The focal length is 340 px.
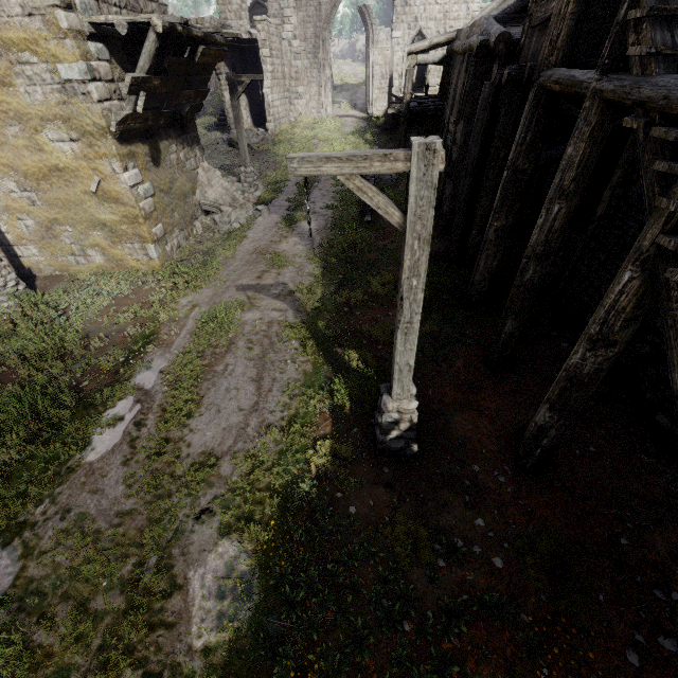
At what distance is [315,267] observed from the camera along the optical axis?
1109 centimetres

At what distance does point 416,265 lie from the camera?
398 centimetres

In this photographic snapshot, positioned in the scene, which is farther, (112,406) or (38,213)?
(38,213)

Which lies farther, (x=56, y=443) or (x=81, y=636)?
(x=56, y=443)

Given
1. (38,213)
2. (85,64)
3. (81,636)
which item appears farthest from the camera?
(38,213)

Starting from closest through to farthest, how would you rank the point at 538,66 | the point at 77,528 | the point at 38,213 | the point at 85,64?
1. the point at 77,528
2. the point at 538,66
3. the point at 85,64
4. the point at 38,213

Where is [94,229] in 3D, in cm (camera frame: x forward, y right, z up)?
(1077, -776, 348)

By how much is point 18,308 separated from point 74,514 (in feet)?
26.0

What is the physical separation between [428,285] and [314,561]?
7.06m

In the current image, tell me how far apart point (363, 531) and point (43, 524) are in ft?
16.1

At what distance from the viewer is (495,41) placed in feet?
26.3

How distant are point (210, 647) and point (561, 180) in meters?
7.83

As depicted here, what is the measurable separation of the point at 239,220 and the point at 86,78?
20.3 ft

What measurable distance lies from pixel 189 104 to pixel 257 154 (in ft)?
36.8

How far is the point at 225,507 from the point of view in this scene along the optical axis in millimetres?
5277

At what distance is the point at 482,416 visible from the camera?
6555 mm

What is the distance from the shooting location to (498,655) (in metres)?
3.97

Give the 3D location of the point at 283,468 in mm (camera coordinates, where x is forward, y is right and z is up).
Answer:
(5840, -958, -2236)

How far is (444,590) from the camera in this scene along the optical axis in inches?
176

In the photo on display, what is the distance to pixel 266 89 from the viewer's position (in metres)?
24.0

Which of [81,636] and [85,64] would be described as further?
[85,64]

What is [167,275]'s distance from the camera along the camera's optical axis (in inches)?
431

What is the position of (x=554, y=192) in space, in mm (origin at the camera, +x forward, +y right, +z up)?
(5199, 3306, 2250)
